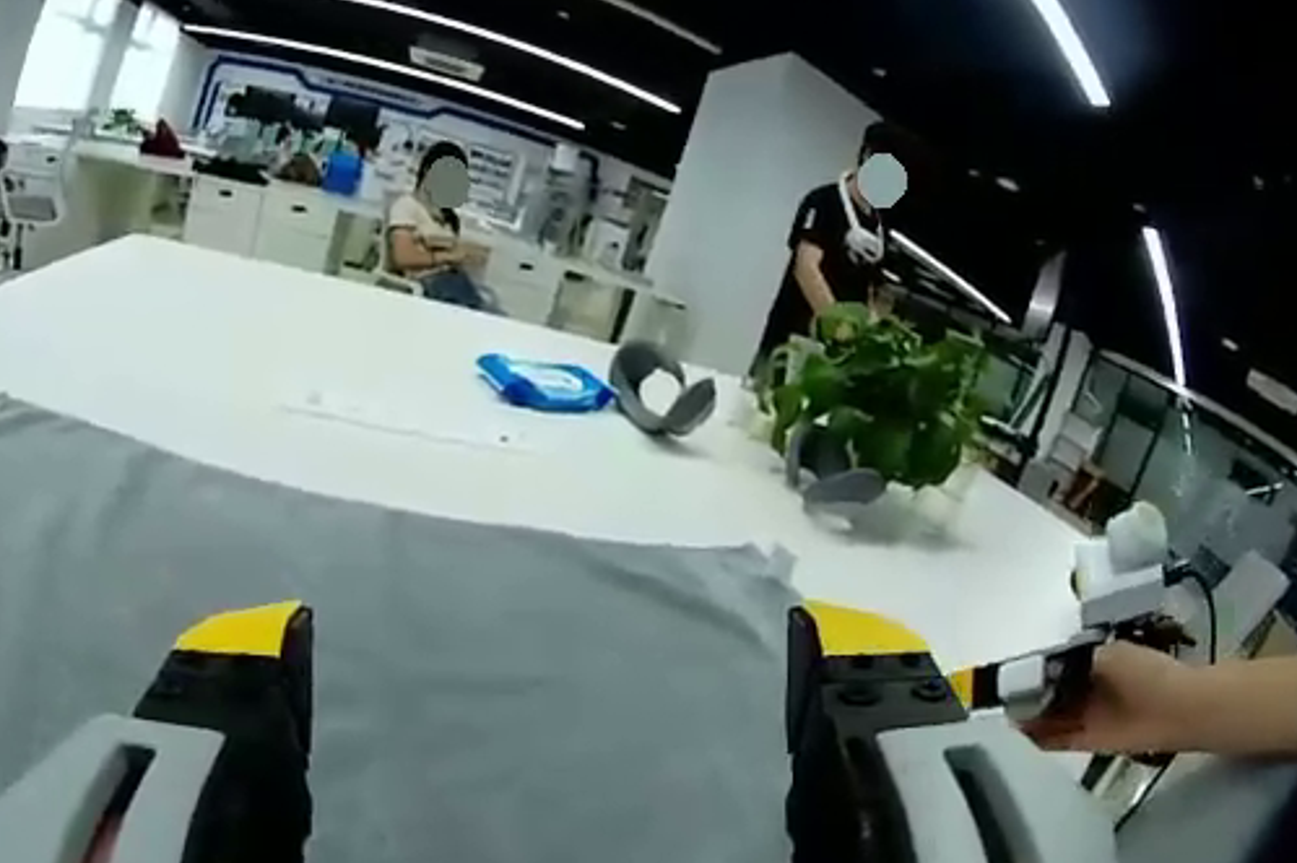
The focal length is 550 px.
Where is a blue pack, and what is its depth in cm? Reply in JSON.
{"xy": [536, 386], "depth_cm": 70.0}
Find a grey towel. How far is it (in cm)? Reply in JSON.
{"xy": [549, 768], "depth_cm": 21.3}
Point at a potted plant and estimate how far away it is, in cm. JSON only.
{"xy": [872, 404], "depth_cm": 68.2}
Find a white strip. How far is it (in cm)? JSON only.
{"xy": [204, 29], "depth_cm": 441.4}
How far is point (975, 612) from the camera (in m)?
0.474
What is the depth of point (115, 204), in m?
2.413
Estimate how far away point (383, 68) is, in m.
5.190
